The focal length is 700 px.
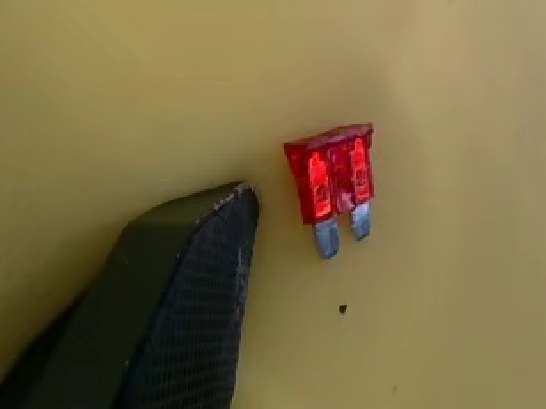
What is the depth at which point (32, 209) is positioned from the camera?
78mm

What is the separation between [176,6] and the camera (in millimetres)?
94

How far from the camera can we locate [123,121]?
0.09 meters

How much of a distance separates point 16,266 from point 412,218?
7.1 centimetres

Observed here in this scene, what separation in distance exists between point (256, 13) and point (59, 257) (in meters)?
0.05

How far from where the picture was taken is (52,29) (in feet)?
0.26

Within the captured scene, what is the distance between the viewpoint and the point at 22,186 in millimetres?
77

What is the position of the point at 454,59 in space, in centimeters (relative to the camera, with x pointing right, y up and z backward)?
(4.0, 3.2, -14.8)

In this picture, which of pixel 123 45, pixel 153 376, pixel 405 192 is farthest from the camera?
pixel 405 192

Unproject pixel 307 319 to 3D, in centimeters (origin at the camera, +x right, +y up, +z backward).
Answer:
(0.5, -1.7, -10.4)

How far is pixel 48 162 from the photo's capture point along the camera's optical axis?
7.9cm

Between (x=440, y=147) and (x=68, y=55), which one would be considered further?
(x=440, y=147)

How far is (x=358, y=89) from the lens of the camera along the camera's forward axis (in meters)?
0.12

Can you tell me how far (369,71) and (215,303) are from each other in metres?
0.06

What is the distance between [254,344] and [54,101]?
4.0 cm

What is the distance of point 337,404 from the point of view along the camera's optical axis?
10.6 centimetres

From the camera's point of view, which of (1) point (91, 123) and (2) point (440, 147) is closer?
(1) point (91, 123)

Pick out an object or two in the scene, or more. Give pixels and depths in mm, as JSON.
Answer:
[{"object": "red fuse", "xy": [332, 177], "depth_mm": 105}]
